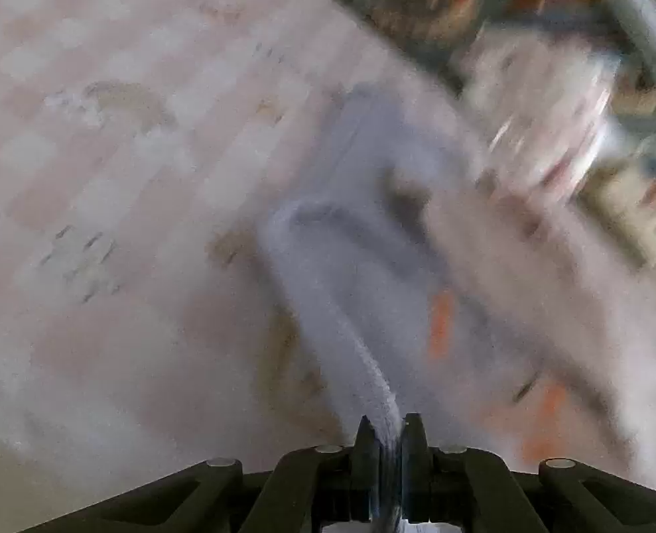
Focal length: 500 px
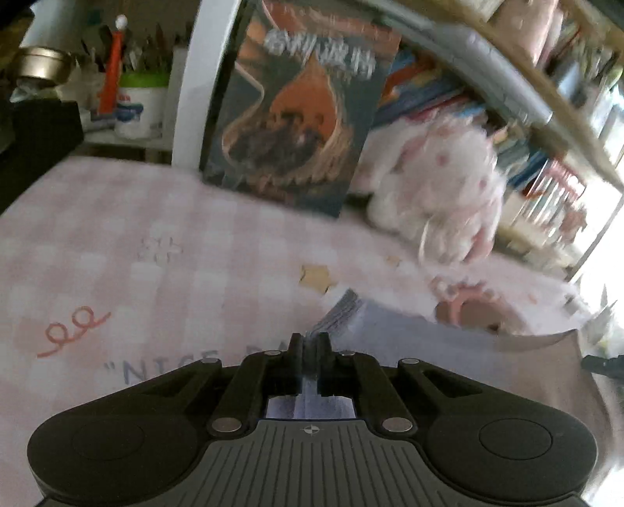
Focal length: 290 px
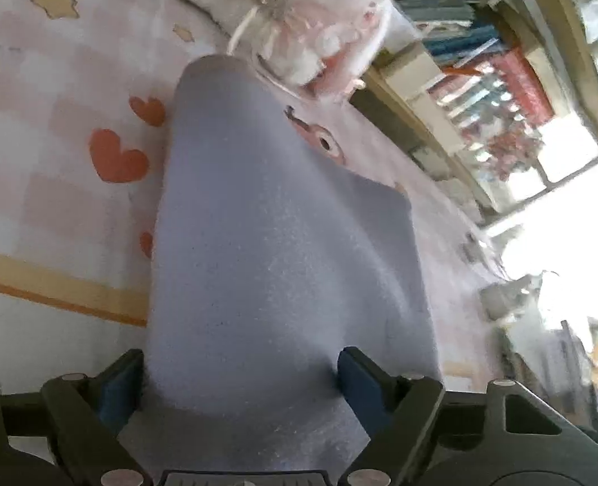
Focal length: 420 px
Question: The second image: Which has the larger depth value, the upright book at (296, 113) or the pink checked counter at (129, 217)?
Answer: The upright book

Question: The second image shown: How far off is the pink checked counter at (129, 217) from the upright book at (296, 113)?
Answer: Approx. 19.9 centimetres

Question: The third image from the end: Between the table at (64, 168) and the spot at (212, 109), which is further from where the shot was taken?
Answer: The spot at (212, 109)

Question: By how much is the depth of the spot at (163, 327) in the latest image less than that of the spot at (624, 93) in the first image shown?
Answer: 51.9 centimetres

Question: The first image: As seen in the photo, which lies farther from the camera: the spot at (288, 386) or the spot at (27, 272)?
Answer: The spot at (288, 386)

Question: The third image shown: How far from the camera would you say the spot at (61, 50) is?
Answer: Approx. 19.1 centimetres

